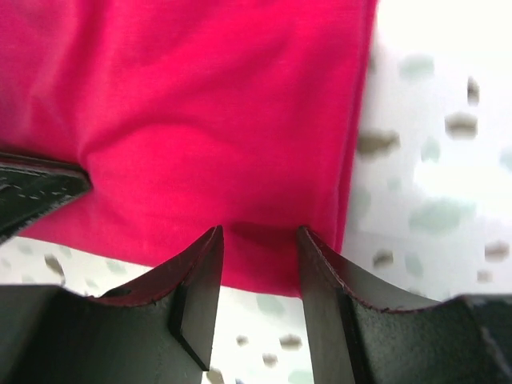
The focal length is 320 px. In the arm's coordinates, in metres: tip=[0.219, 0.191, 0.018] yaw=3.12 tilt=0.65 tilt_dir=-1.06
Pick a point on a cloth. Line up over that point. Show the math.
Cloth: pixel (206, 114)
Spot straight below the gripper: (266, 227)
Offset right in the picture ≈ -0.029 m
Offset up in the picture ≈ 0.054 m
Picture right, in the arm's axes = (cos(yaw), sin(yaw)) = (cos(3.12), sin(3.12)) = (-1.000, 0.022)
Picture up, in the arm's axes = (-sin(yaw), cos(yaw)) = (-0.022, -1.000)
Move = offset right × picture right + offset up × picture up = -0.029 × (-1.000, 0.022) + 0.054 × (-0.022, -1.000) = (0.028, -0.055) m
Goal = tip + move = (0.219, 0.191) + (0.028, -0.055) = (0.247, 0.136) m
Distance to move = √(0.028² + (-0.055)²) = 0.062 m
Lined up already (within 0.02 m)? 0.062 ≥ 0.02, so no
